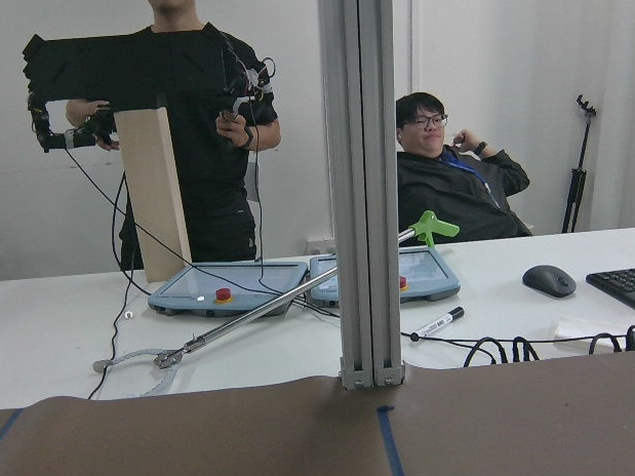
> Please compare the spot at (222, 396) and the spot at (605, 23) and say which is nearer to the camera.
the spot at (222, 396)
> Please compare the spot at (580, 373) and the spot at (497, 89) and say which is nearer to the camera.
the spot at (580, 373)
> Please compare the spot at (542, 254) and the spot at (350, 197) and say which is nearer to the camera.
the spot at (350, 197)
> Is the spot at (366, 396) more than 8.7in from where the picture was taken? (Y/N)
Y
